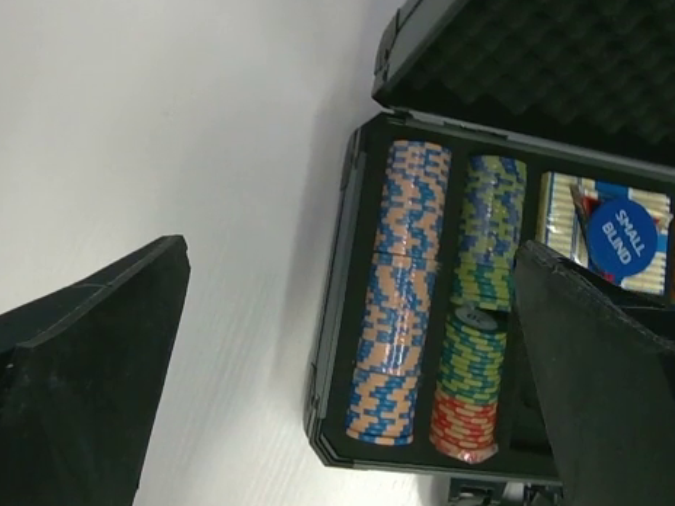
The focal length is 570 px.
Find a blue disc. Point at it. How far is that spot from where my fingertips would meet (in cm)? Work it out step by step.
Where the fingertips would meet: at (347, 255), depth ≈ 14.9 cm
Blue disc: at (621, 236), depth ≈ 34.8 cm
Ahead = object depth - fingertip depth = 34.8 - 14.9 = 19.9 cm
Right of the fingertips ≈ 17.0 cm
Down from the fingertips ≈ 1.4 cm
Total distance = √(ahead² + right² + down²) = √(19.9² + 17.0² + 1.4²) = 26.2 cm
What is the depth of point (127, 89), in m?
0.37
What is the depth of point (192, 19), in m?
0.38
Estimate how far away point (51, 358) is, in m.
0.08
